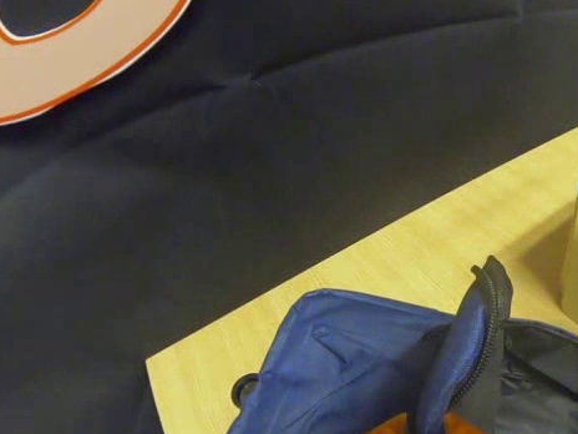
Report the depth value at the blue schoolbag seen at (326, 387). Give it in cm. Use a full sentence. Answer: The camera is separated from the blue schoolbag seen at (326, 387) by 33.4 cm.
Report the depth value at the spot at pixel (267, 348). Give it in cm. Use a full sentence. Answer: The camera is separated from the spot at pixel (267, 348) by 49.0 cm.
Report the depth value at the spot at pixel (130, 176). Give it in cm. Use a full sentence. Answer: The camera is separated from the spot at pixel (130, 176) by 35.8 cm.
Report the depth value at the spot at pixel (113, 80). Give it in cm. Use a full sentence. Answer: The camera is separated from the spot at pixel (113, 80) by 29.7 cm.
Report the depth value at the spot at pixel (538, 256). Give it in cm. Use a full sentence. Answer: The camera is separated from the spot at pixel (538, 256) by 44.8 cm.
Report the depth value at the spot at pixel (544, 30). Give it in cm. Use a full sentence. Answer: The camera is separated from the spot at pixel (544, 30) by 41.1 cm.
